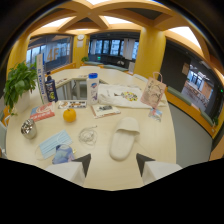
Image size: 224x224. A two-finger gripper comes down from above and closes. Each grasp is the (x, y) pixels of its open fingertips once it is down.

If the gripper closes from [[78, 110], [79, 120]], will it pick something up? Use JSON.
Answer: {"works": false, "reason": "misses"}

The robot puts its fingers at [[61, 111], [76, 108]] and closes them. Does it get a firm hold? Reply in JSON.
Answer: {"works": false, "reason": "misses"}

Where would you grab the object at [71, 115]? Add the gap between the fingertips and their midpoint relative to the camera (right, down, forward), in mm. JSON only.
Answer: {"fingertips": [[62, 116], [77, 112]], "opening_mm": 86, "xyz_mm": [-217, 11, 411]}

